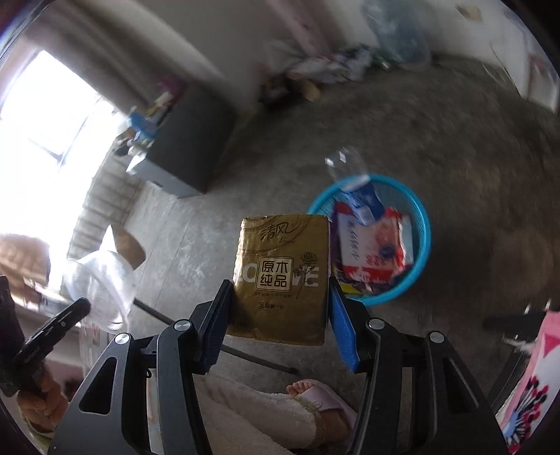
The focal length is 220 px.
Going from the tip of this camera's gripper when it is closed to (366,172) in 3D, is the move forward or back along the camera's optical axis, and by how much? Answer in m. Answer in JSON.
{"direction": "forward", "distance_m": 0.222}

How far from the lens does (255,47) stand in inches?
37.26

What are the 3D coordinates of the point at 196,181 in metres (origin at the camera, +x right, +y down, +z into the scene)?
(-0.432, -0.265, 1.079)

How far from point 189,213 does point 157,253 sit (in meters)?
0.378

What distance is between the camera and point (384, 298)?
0.311 metres

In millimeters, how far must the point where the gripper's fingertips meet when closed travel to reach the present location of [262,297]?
23

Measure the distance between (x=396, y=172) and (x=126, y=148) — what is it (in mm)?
1930

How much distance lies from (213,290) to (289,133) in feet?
2.489

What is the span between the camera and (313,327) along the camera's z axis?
0.098 m

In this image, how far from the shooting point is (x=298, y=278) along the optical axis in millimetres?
109

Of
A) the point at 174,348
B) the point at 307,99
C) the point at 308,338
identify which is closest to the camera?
the point at 174,348

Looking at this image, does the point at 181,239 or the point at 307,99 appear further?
the point at 181,239

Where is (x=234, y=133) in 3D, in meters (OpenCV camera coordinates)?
(-0.263, -0.592, 1.201)

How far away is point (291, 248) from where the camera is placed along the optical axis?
4.59 inches

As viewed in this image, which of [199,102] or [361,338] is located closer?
[361,338]

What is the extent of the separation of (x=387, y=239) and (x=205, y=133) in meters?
1.078

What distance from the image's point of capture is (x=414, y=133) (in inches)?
22.39

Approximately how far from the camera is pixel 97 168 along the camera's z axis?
160.6cm

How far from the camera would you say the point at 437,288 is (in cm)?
41.2

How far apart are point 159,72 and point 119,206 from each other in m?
1.590

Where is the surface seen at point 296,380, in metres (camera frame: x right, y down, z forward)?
(0.055, 0.444, 0.527)

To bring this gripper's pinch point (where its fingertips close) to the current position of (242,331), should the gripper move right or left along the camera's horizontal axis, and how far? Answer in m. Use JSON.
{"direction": "left", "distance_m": 0.019}

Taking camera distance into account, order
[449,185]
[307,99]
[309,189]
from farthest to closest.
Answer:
1. [307,99]
2. [309,189]
3. [449,185]

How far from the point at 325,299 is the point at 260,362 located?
53.5 cm

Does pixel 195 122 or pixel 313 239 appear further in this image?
pixel 195 122

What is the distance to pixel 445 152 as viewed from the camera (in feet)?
1.607

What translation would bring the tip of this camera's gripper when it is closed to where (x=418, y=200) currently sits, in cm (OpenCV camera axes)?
(24.8, -9.1, 19.3)
